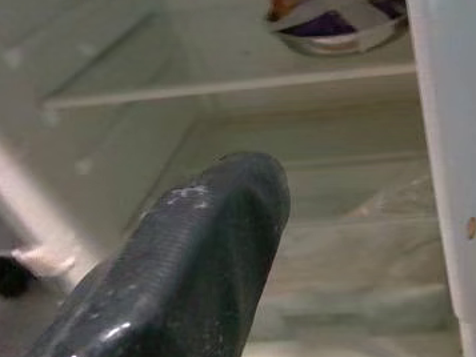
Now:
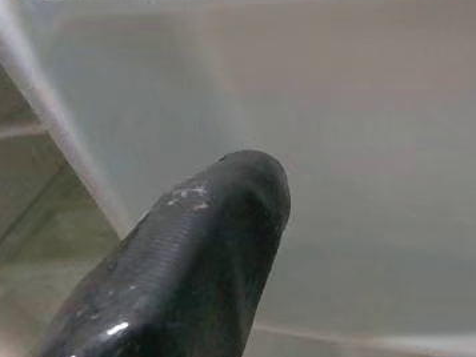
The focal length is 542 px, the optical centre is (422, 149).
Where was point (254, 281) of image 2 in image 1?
on the gripper
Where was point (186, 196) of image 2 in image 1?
on the gripper
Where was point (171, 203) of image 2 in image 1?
on the gripper
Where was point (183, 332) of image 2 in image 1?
on the gripper
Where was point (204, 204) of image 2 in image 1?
on the gripper
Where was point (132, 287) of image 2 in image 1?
on the gripper
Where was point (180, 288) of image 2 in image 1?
on the gripper
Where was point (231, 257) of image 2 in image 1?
on the gripper
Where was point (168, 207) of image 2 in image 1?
on the gripper
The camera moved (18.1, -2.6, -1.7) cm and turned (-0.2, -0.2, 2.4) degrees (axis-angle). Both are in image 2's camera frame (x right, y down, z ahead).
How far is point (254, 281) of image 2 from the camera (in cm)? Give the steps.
Same point in image 1: it moves with the camera, so can't triangulate
Depth by eye ≈ 8.7 cm
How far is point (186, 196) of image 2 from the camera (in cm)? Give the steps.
Same point in image 1: it moves with the camera, so can't triangulate
Depth by eye ≈ 7.4 cm
